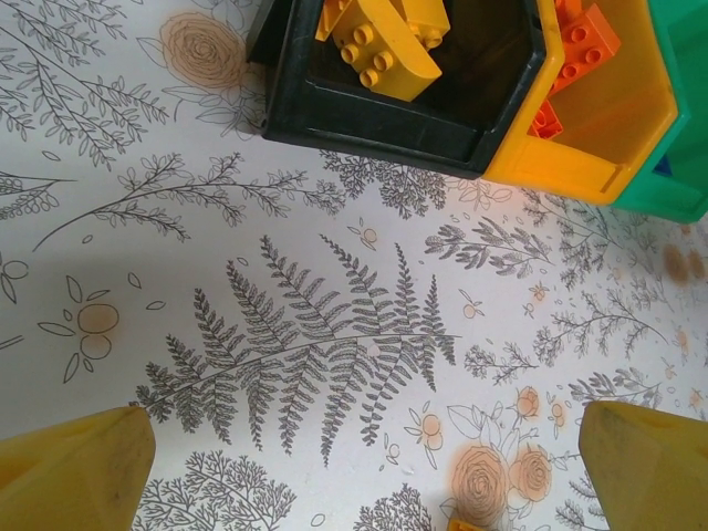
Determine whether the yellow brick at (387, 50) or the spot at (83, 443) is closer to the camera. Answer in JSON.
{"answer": "spot at (83, 443)"}

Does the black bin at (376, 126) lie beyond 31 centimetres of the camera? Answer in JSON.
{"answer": false}

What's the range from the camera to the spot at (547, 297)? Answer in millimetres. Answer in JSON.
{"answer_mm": 281}

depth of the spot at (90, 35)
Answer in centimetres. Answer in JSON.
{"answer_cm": 17.5}

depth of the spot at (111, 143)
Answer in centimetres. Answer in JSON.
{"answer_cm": 17.0}

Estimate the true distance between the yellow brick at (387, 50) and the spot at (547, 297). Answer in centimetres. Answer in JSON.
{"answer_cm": 18.1}

